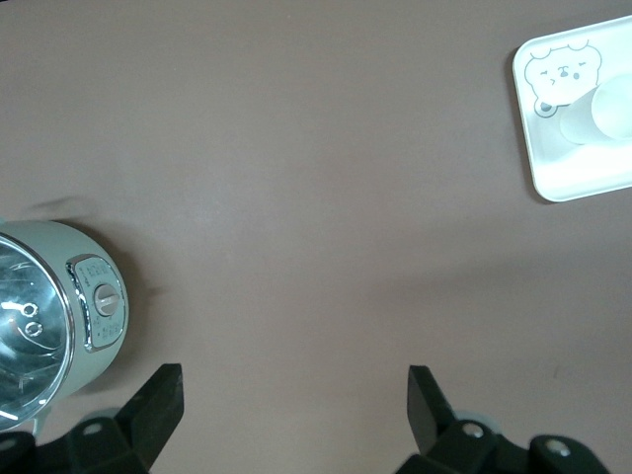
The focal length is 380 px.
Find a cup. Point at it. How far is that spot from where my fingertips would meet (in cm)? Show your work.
Where the fingertips would meet: pixel (295, 385), depth ≈ 16.4 cm
Cup: pixel (597, 118), depth ≈ 43.7 cm
Ahead = object depth - fingertip depth = 43.7 - 16.4 = 27.3 cm
Right of the fingertips ≈ 33.2 cm
Down from the fingertips ≈ -20.4 cm
Total distance = sqrt(ahead^2 + right^2 + down^2) = sqrt(27.3^2 + 33.2^2 + (-20.4)^2) = 47.6 cm
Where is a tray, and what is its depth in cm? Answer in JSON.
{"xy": [558, 66], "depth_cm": 51.4}
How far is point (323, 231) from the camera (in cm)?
54.7
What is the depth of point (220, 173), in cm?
54.7
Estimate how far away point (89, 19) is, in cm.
53.9
